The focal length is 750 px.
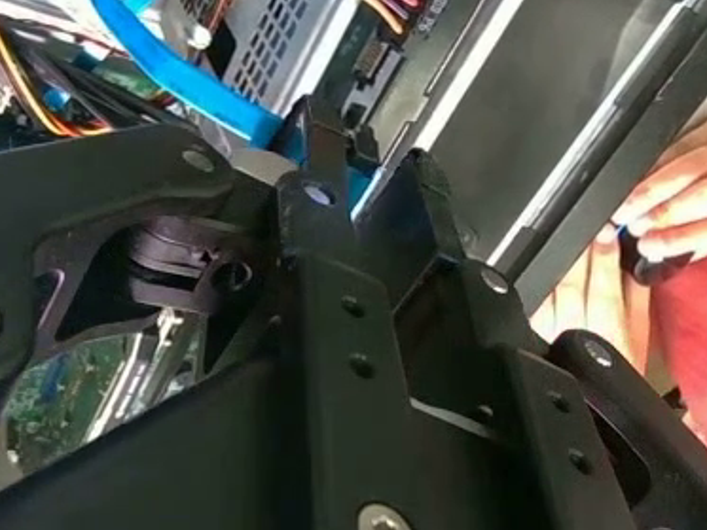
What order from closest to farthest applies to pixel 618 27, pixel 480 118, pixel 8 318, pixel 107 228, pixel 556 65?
1. pixel 8 318
2. pixel 107 228
3. pixel 618 27
4. pixel 556 65
5. pixel 480 118

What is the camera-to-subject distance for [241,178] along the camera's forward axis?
0.119 meters

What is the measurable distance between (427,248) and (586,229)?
11.9 centimetres

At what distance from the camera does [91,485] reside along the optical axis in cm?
6.7

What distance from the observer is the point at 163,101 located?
27.3cm

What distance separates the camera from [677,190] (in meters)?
0.476

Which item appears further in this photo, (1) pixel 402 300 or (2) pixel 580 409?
(1) pixel 402 300

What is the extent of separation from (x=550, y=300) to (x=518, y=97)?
0.962 ft

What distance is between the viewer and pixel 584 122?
0.218 metres

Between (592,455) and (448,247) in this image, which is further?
(448,247)

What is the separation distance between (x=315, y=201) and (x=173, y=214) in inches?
0.91

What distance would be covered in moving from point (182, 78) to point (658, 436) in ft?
0.350

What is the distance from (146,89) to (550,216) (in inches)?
6.06

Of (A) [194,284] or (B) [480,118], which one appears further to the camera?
(B) [480,118]

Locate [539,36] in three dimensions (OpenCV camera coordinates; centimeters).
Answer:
(6.4, -7.8, 25.6)

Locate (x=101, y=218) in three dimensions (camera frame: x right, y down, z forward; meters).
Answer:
(-0.032, -0.006, 0.093)

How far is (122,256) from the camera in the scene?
0.110 metres

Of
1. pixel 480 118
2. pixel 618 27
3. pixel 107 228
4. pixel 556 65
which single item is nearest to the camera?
pixel 107 228

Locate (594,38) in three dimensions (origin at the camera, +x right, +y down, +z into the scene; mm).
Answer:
(73, -69, 229)

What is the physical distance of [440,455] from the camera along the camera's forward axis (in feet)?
0.294

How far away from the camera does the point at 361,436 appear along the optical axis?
76 millimetres

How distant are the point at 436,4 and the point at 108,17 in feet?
0.249

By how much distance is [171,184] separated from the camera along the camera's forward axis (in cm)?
10.4
